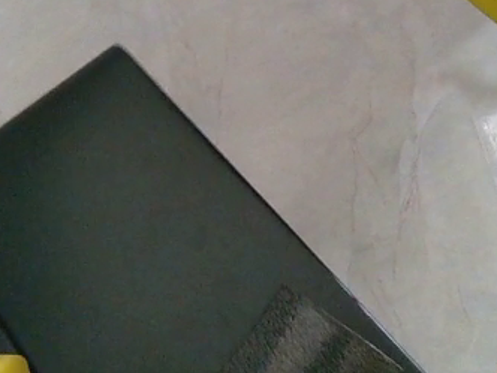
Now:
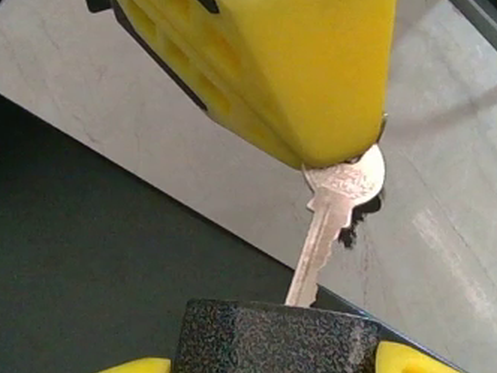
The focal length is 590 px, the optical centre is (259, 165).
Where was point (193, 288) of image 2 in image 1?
[237, 242]
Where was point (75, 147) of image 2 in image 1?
[169, 112]
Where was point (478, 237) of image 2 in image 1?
out of view
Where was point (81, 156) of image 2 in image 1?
[172, 121]
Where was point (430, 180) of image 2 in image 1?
[486, 140]
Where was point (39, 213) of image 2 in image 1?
[137, 162]
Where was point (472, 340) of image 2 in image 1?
[484, 291]
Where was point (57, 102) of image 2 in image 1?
[160, 5]
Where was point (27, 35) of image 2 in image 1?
out of view
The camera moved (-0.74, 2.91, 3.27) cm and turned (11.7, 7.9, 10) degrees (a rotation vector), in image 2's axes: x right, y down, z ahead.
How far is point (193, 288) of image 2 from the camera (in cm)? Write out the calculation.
Match in image 1: (237, 242)
Lens distortion: small
Corrected for the turn = (237, 242) rotated by (-11.7, -7.9, -10) degrees = (177, 382)
Parallax in y = 382 - 288 = 94 px
Pixels from centre = 382 - 165 = 217 px
Depth = (focal length * move down - pixels from centre * move ahead) / parallax = (590 * 2.91 - 217 * 3.27) / 94 = (1716.9 - 709.59) / 94 = 1007.31 / 94 = 10.7 cm
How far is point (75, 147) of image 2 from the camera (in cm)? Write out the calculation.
Match in image 1: (169, 112)
Lens distortion: small
Corrected for the turn = (169, 112) rotated by (-11.7, -7.9, -10) degrees = (85, 257)
Parallax in y = 257 - 147 = 110 px
Pixels from centre = 257 - 165 = 92 px
Depth = (focal length * move down - pixels from centre * move ahead) / parallax = (590 * 2.91 - 92 * 3.27) / 110 = (1716.9 - 300.84) / 110 = 1416.06 / 110 = 12.9 cm
